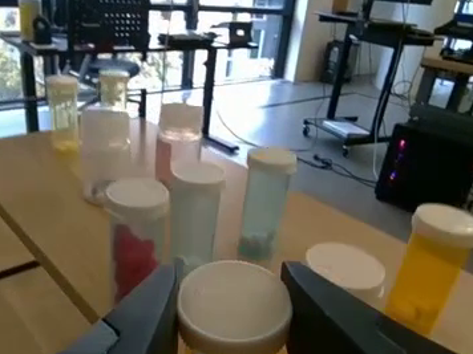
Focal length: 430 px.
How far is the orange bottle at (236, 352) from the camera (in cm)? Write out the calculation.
True size ≈ 1.9 cm
Edge pixels: (188, 352), (278, 352)
Size in the image = 278 - 188 = 90 px
Depth = focal length * true size / size in the image = 430 * 1.9 / 90 = 9.1 cm
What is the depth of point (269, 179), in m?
0.23
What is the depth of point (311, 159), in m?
3.13
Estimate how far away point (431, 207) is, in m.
0.19
